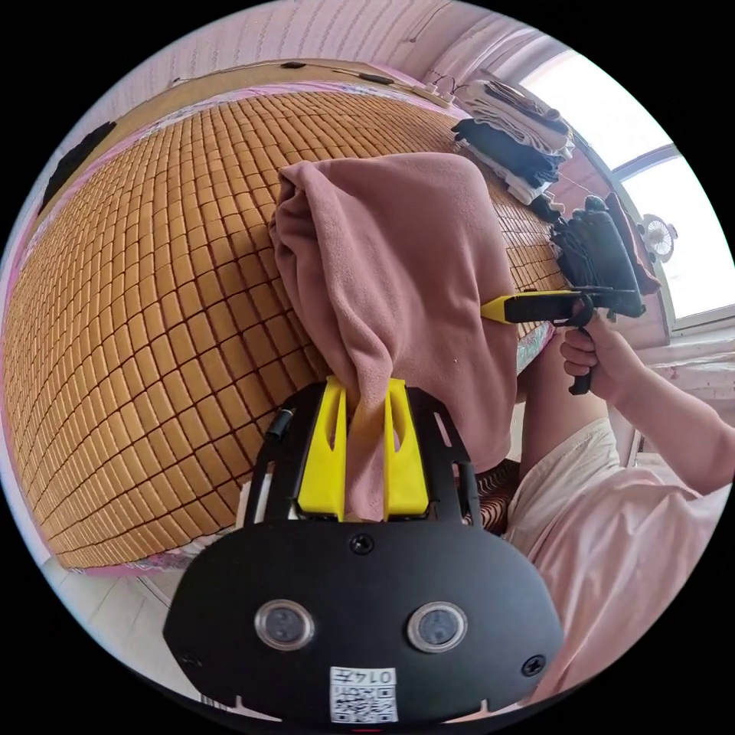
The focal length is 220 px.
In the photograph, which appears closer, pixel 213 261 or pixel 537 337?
pixel 213 261

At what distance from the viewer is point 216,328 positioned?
20.2 cm

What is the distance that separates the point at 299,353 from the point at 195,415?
0.138m

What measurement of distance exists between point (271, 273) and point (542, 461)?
21.21 inches

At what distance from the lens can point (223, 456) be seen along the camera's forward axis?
0.631ft

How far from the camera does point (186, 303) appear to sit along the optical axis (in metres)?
0.190

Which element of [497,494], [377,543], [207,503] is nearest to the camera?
[377,543]

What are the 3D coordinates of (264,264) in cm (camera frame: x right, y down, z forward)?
(-12.8, -13.4, 22.4)

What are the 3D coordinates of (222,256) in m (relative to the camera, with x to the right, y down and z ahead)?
(-0.183, -0.147, 0.207)

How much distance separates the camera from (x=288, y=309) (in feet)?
0.757

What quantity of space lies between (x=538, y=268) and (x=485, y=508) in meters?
0.593

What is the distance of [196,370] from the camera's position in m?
0.191

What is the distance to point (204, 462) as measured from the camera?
0.184m

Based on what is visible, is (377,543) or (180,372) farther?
(180,372)

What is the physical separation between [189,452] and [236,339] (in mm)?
138

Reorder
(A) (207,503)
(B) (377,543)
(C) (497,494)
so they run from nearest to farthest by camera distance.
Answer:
(B) (377,543) < (A) (207,503) < (C) (497,494)

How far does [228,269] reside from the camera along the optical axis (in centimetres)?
20.9

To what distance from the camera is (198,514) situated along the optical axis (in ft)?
0.561

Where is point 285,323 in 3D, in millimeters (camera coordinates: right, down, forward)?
(-95, -58, 228)

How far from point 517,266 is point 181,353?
62.5 centimetres

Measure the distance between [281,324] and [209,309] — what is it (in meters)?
0.090

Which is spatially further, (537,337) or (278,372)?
(537,337)

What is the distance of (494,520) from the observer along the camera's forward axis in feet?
1.027
